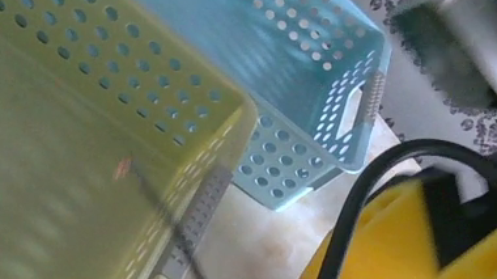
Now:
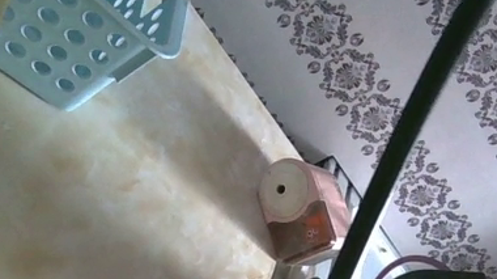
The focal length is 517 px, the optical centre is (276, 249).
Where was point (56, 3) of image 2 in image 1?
[275, 139]
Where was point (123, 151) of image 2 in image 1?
[316, 241]
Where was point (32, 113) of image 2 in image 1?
[252, 213]
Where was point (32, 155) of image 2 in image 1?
[249, 244]
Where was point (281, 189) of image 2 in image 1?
hidden
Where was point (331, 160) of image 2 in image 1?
out of view
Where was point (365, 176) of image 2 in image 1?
out of view
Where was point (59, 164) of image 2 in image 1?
[268, 251]
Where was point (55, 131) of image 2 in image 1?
[267, 226]
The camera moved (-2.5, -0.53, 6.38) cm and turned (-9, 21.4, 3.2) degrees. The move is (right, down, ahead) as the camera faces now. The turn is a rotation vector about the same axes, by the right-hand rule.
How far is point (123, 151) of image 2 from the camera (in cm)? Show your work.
Same point in image 1: (316, 241)
Lens distortion: small
Corrected for the turn = (316, 241) rotated by (9, -21.4, -3.2) degrees = (114, 159)
Parallax in x = 114 - 123 = -9 px, too small to triangulate
Depth ≈ 34.0 cm
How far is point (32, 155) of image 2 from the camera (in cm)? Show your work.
Same point in image 1: (249, 244)
Lens distortion: small
Corrected for the turn = (249, 244) rotated by (9, -21.4, -3.2) degrees = (37, 164)
Parallax in y = 164 - 155 = 9 px, too small to triangulate
Depth ≈ 28.0 cm
